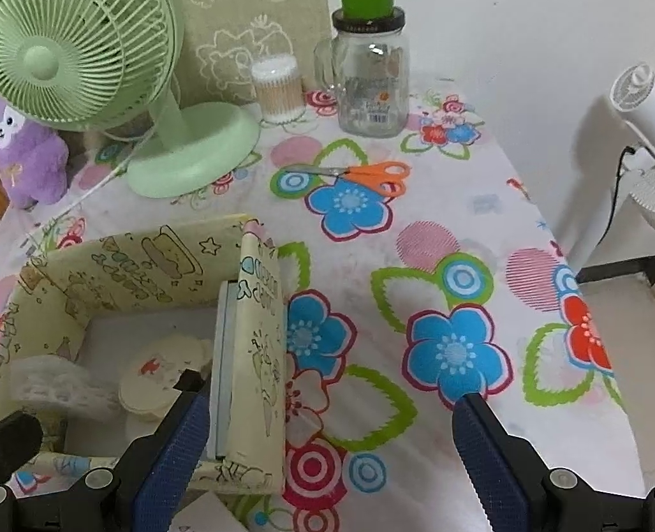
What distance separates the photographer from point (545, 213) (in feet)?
2.53

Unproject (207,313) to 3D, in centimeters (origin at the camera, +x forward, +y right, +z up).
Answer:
(29.9, -9.5, -3.7)

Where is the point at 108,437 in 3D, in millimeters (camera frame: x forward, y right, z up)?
(245, -168, -128)

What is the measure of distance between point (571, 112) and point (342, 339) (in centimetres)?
60.2

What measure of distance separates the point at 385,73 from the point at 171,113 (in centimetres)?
23.7

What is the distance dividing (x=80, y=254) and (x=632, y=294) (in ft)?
4.74

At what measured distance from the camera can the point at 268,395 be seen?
198 millimetres

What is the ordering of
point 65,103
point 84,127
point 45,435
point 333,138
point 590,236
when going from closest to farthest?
point 45,435 → point 65,103 → point 84,127 → point 333,138 → point 590,236

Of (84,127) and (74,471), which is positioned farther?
(84,127)

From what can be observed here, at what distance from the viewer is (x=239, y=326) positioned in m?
0.19

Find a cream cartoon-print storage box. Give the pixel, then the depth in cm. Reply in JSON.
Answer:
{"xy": [263, 370], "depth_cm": 19.7}

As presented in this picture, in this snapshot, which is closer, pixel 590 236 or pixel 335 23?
pixel 335 23

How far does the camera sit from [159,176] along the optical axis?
1.352 feet

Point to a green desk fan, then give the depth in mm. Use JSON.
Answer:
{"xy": [78, 51], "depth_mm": 220}

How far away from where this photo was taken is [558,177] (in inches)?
26.97

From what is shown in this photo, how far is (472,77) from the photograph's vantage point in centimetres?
51.4

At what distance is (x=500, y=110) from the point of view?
0.56 metres

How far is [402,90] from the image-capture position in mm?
378

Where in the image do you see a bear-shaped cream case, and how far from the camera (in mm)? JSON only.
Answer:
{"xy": [155, 376], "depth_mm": 249}

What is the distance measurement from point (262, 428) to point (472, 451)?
0.381ft
